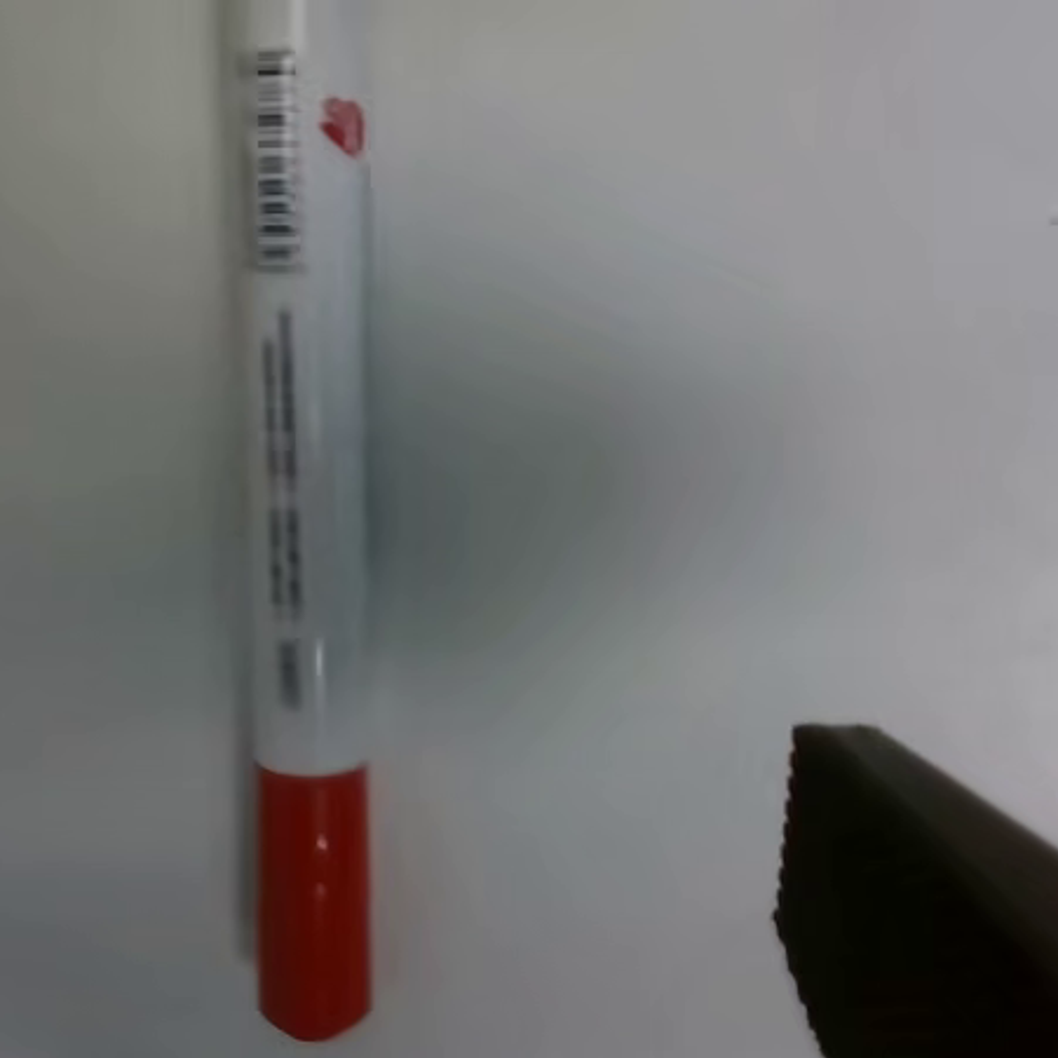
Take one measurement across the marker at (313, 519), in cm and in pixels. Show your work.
True size: about 1.4 cm
Endpoints: (251, 521), (364, 518)
Size in the image = sqrt((364 - 251)^2 + (521 - 518)^2) = 113 px
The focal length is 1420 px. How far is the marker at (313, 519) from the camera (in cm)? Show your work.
Distance = focal length * true size / size in the image = 1420 * 1.4 / 113 = 17.6 cm
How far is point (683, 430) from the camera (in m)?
0.181
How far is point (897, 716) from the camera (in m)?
0.183
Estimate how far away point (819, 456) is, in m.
0.178
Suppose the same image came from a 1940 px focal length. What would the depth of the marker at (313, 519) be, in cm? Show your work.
Distance = focal length * true size / size in the image = 1940 * 1.4 / 113 = 24.0 cm
